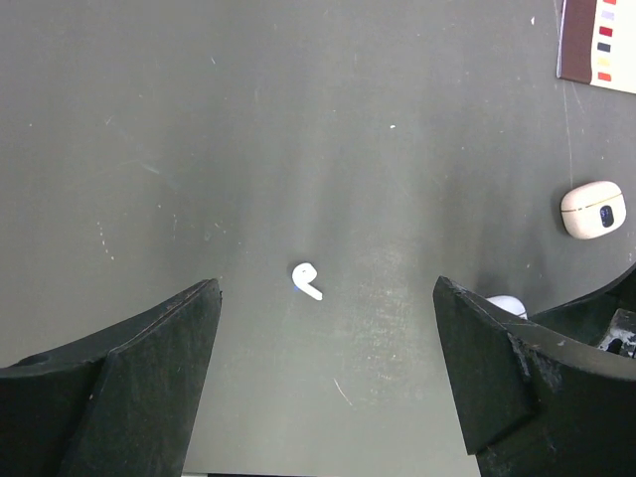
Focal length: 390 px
I'm checking: pixel (465, 140) further than 13 centimeters from the camera?
=> yes
How far from the camera would you say pixel (107, 378) is?
=> ~7.6 centimeters
Quick sanity check: pixel (560, 163) more than 20 centimeters out from the camera?
=> yes
How far back from the lens is pixel (60, 322)?
=> ~26.8 centimeters
